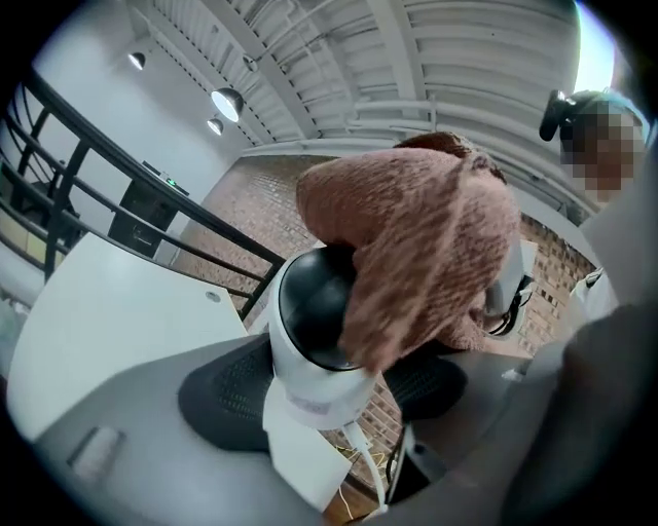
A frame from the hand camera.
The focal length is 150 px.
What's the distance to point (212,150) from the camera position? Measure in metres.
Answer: Approx. 3.602 m.
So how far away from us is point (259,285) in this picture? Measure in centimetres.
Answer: Approx. 119.4 cm.
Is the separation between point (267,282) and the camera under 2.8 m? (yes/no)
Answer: Yes.
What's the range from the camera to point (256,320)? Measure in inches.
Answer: Approx. 44.6 in.
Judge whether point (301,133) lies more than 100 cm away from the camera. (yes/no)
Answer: Yes.
